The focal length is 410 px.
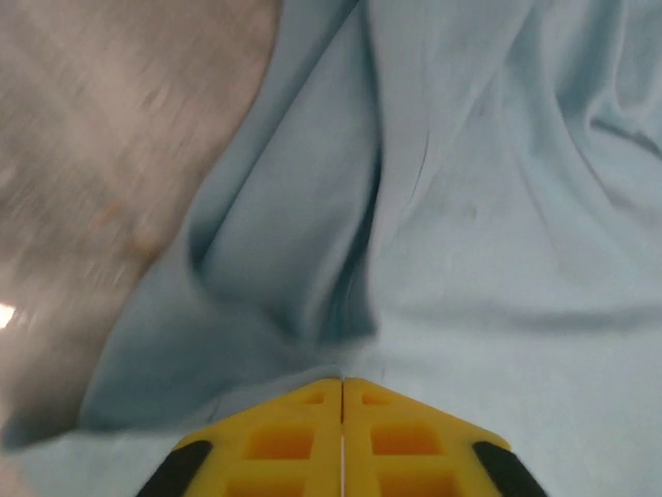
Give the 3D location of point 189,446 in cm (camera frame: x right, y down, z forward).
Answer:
(-2.3, 3.1, 6.2)

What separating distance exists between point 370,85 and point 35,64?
0.103 metres

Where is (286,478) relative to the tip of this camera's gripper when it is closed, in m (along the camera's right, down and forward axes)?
(-0.009, -0.001, -0.034)

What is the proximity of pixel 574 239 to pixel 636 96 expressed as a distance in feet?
0.217

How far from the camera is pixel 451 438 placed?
6.4 cm

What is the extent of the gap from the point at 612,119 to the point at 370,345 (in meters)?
0.143

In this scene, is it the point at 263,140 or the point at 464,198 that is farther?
the point at 464,198

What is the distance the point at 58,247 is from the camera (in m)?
0.133

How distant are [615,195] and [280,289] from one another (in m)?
0.164

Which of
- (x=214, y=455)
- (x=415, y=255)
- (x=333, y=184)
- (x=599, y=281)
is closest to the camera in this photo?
(x=214, y=455)

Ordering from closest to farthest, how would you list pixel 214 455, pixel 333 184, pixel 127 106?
1. pixel 214 455
2. pixel 127 106
3. pixel 333 184

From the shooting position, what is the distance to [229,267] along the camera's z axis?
154mm

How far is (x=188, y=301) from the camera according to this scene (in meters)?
0.151

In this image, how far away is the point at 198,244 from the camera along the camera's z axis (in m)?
0.149

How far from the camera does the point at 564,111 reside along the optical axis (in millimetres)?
169

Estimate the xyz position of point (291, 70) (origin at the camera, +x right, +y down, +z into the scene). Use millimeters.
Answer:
(-15, -61, 138)

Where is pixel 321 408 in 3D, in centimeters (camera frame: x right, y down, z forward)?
(-0.3, 3.0, 7.5)

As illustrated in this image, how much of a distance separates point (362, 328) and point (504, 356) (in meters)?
0.090

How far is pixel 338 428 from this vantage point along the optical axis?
6.8cm

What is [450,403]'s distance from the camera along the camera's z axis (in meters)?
0.212

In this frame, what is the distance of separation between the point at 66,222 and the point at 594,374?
0.279 metres

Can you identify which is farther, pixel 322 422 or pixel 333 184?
pixel 333 184

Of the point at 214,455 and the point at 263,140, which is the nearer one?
the point at 214,455

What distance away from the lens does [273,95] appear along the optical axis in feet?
0.455

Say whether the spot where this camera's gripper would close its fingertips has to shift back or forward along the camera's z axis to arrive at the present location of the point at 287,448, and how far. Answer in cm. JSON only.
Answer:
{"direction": "back", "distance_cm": 2.0}

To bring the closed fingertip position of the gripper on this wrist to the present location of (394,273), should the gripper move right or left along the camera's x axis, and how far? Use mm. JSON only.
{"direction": "right", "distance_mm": 24}

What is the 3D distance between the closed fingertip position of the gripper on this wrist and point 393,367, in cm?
10.2
